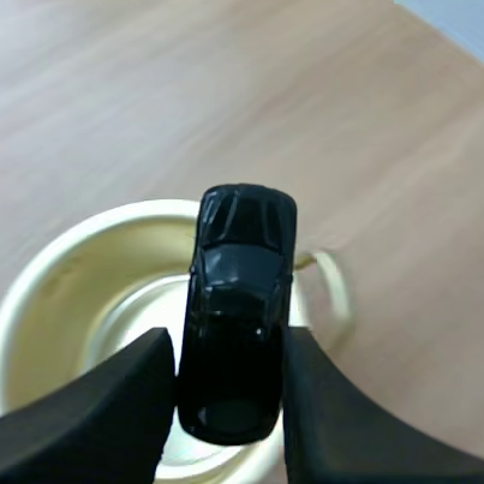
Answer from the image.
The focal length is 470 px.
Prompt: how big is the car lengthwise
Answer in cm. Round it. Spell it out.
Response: Seven centimetres.

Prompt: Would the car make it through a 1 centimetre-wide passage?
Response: No.

